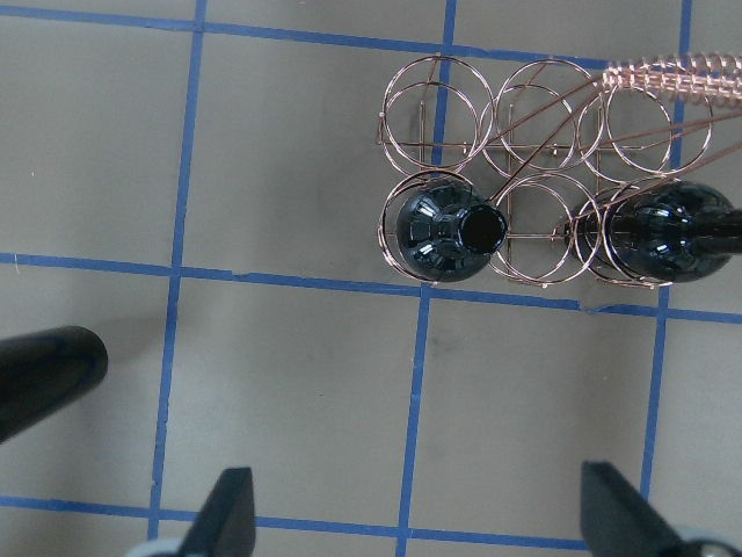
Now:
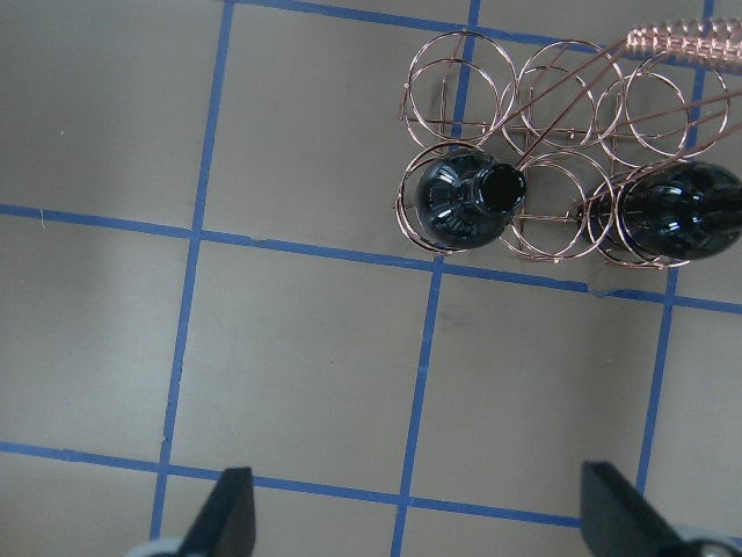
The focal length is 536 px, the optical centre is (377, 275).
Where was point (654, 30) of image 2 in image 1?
[630, 68]
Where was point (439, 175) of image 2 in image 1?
[420, 208]
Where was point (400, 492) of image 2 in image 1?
[399, 524]
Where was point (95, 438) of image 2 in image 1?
[82, 486]
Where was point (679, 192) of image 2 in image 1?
[667, 214]
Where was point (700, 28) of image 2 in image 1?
[679, 64]
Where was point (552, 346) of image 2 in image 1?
[546, 366]
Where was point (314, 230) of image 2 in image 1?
[297, 261]
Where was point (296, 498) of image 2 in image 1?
[292, 537]
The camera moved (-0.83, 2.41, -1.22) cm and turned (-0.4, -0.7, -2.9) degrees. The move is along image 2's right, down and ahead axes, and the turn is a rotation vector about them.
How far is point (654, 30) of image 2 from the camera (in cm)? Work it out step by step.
Same point in image 1: (630, 68)
Lens distortion: small
Corrected for the turn = (630, 68) rotated by (0.4, 0.7, 2.9) degrees = (649, 76)
Parallax in y = 76 - 30 = 46 px
Pixels from centre = 76 - 275 = -199 px
Depth = (focal length × move down - pixels from centre × move ahead) / parallax = (536 × 2.41 - (-199) × (-1.22)) / 46 = (1291.76 - 242.78) / 46 = 1048.98 / 46 = 22.8 cm
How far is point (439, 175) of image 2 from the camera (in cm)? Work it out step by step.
Same point in image 1: (420, 208)
Lens distortion: small
Corrected for the turn = (420, 208) rotated by (0.4, 0.7, 2.9) degrees = (430, 207)
Parallax in y = 207 - 175 = 32 px
Pixels from centre = 207 - 275 = -68 px
Depth = (focal length × move down - pixels from centre × move ahead) / parallax = (536 × 2.41 - (-68) × (-1.22)) / 32 = (1291.76 - 82.96) / 32 = 1208.8 / 32 = 37.8 cm
